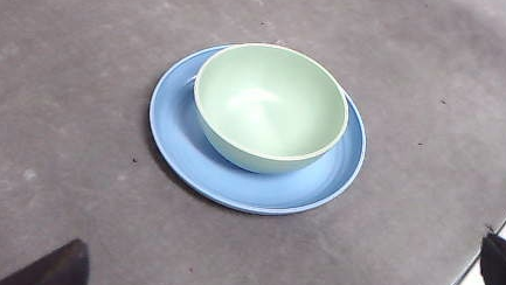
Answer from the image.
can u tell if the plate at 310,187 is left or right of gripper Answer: right
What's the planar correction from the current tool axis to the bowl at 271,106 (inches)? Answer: Shift 0.6 in left and 3.7 in down.
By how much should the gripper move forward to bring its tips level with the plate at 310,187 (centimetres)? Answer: Around 31.5 cm forward.
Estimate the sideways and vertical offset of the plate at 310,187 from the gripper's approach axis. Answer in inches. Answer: Move 0.8 in right and 5.7 in down.
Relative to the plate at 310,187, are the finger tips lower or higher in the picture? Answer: The finger tips are lower in the picture.
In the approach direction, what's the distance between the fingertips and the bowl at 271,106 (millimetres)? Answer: The bowl at 271,106: 388 mm.
